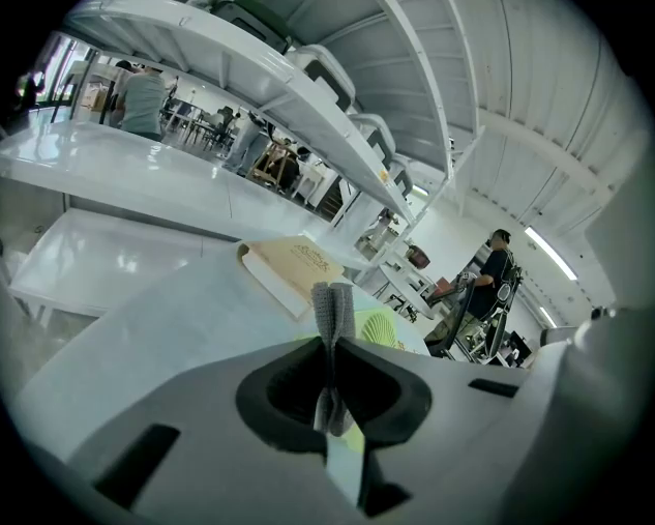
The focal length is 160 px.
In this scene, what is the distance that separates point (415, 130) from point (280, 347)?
1.14 metres

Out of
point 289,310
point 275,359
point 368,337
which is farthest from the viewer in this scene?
point 289,310

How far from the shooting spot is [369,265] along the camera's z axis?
1063 millimetres

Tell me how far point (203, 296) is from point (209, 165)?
807 millimetres

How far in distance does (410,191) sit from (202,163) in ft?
4.11

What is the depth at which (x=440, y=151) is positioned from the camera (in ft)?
2.21

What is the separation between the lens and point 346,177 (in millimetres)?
1112

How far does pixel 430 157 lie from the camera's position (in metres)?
0.81

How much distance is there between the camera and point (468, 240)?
348.2 centimetres

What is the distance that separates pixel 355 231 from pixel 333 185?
8.008ft

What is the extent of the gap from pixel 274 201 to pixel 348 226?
0.79 m

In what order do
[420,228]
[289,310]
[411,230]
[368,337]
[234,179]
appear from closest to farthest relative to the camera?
[368,337] → [289,310] → [234,179] → [411,230] → [420,228]

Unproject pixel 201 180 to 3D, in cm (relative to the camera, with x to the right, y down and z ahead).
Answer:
(-44.6, -28.8, 42.2)

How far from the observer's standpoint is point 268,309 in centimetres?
22.6

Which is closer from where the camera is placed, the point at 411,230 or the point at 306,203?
the point at 411,230

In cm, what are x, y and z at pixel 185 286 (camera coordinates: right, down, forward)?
(-18.3, 3.2, 15.9)

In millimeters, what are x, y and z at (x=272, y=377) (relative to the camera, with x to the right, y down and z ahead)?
(-24, 50, 57)

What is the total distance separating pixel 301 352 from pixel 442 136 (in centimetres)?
99.5

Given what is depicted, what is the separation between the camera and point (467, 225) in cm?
346.6

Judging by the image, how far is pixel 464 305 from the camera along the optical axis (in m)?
0.57

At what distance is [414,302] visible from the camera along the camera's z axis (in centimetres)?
80.1

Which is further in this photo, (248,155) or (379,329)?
(248,155)

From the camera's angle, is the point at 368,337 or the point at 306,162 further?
the point at 306,162
